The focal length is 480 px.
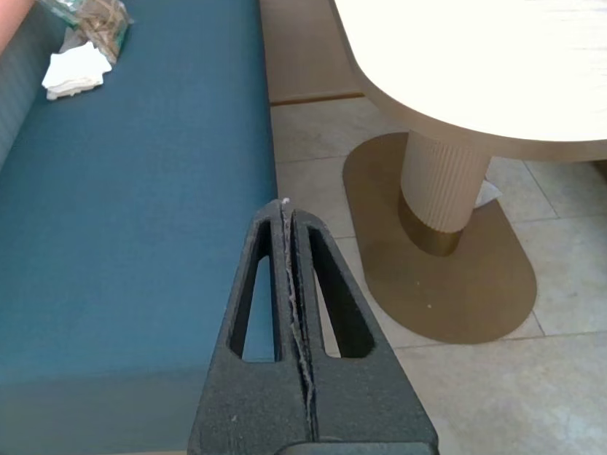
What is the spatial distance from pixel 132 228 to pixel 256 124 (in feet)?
1.038

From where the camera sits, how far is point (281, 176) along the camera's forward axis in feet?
4.783

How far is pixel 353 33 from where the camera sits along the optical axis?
49.3 centimetres

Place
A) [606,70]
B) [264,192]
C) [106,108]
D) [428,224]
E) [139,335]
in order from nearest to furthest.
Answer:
[606,70] → [139,335] → [264,192] → [106,108] → [428,224]

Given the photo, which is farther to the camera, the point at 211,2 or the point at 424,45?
the point at 211,2

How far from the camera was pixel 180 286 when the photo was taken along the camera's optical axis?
638 millimetres

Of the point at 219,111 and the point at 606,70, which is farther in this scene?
the point at 219,111

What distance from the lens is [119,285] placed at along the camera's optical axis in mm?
639

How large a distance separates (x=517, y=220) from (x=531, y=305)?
264 mm

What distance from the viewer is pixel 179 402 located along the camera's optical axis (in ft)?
2.093

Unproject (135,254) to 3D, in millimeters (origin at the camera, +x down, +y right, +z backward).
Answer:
(40, -251, -677)

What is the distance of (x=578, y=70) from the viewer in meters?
0.435

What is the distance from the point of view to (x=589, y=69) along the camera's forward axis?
43.6cm

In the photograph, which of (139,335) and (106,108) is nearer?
(139,335)

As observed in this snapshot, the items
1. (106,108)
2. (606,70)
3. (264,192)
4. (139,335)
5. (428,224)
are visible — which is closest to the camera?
(606,70)

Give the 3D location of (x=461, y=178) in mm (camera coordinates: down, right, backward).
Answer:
(-105, 336, -1074)

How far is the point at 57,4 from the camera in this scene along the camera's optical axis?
0.977 meters

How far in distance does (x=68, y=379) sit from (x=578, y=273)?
115.4 cm

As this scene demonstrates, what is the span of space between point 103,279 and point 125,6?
0.956 m

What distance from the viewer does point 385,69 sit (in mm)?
445

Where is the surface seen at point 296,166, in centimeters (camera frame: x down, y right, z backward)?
(-19.0, -2.7, -148.6)

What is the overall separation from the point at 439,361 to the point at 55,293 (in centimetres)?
80.1

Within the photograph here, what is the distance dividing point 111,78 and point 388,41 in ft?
2.505
